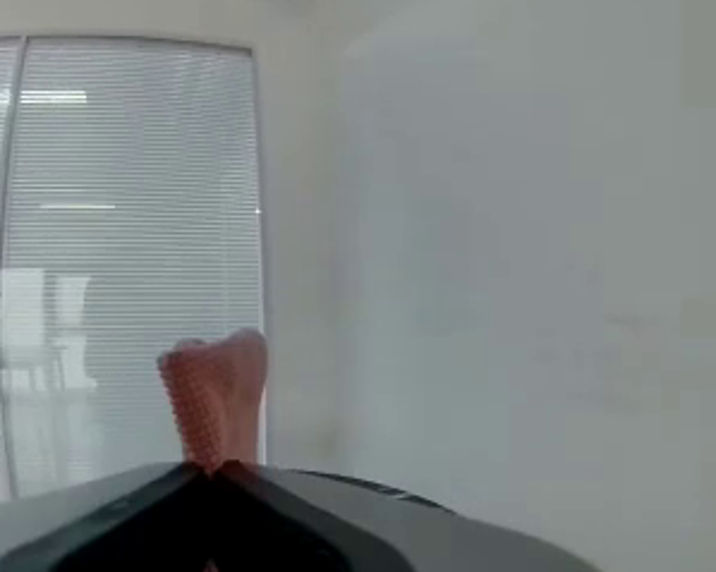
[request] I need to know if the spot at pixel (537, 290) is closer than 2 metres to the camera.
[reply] Yes
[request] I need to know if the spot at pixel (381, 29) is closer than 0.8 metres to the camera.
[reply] No
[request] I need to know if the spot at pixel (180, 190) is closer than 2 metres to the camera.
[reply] Yes
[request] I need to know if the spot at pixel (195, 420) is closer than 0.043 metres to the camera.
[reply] No
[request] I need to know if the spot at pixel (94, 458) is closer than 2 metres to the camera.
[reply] Yes
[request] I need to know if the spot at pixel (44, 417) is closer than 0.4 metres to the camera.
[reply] No
